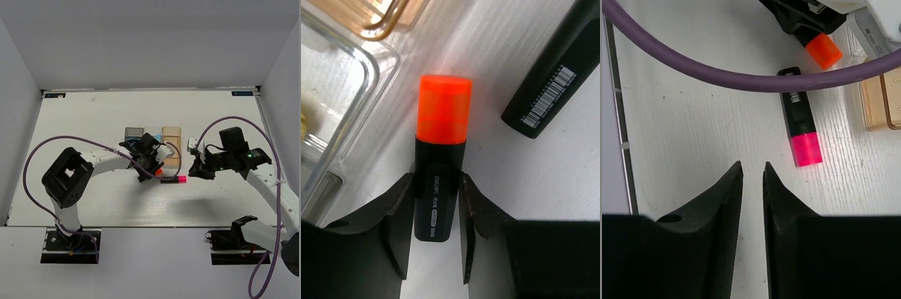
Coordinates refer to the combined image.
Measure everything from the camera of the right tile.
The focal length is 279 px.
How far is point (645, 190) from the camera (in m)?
0.302
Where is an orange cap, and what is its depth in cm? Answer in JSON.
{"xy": [823, 50], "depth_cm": 27.5}
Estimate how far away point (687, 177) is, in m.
0.301
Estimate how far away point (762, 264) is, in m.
0.292
